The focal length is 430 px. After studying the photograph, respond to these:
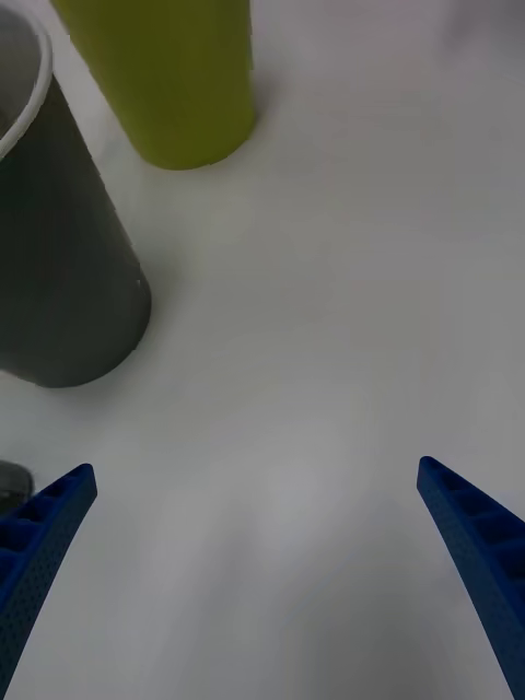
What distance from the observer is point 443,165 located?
0.452 metres

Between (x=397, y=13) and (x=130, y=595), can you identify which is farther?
(x=397, y=13)

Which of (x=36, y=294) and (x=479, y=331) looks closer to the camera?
(x=36, y=294)

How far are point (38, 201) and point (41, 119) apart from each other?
0.133ft

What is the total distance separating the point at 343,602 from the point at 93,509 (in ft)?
0.674

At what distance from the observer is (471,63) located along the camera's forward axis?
0.508 metres

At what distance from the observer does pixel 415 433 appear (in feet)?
1.127

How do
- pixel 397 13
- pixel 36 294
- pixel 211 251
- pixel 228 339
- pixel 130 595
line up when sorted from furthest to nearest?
pixel 397 13 > pixel 211 251 > pixel 228 339 > pixel 130 595 > pixel 36 294

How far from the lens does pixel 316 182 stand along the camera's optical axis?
46.3 cm

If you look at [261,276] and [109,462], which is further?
[261,276]

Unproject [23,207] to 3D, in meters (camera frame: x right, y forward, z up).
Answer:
(-0.125, 0.224, 0.076)

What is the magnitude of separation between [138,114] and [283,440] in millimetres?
360

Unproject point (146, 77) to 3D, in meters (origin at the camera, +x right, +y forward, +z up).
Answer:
(-0.106, 0.392, 0.254)

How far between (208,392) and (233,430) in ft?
0.136

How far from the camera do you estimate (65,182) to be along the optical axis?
0.802 feet

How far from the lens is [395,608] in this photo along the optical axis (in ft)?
0.979

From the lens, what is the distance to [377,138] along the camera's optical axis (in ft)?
1.570

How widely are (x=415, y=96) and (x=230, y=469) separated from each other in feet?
1.539

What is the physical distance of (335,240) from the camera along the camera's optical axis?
429 mm

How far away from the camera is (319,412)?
36.0cm

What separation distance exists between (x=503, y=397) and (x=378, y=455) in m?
0.114

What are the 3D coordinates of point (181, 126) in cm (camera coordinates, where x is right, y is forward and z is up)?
(-8.3, 44.3, 23.4)

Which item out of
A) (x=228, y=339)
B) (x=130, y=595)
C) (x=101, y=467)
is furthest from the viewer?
(x=228, y=339)
